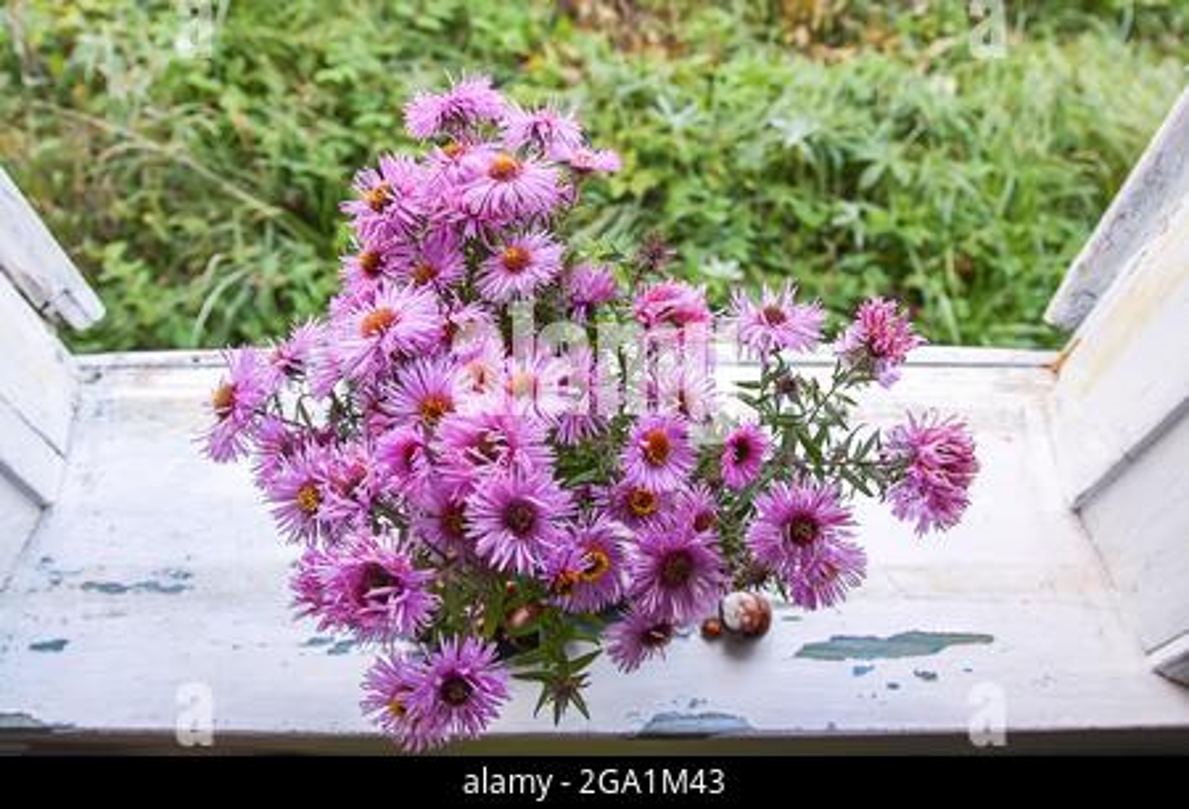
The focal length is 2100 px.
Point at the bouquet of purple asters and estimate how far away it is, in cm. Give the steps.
Position in the image: (553, 432)
Edge pixels: (220, 384), (965, 500)
Size in the image = √((965 − 220)² + (500 − 384)²) = 754 px
Real size ≈ 25.9 cm
Distance = focal length × real size ÷ size in the image = 2100 × 25.9 ÷ 754 = 72.1 cm
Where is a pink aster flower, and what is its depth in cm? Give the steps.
Position in the image: (365, 590)
Edge pixels: (299, 575), (437, 604)
Size in the image = √((437 − 299)² + (604 − 575)²) = 141 px
Real size ≈ 4.6 cm
Distance = focal length × real size ÷ size in the image = 2100 × 4.6 ÷ 141 = 68.5 cm
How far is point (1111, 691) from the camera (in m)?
0.82
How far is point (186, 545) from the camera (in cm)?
89.3
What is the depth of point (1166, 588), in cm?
82.6
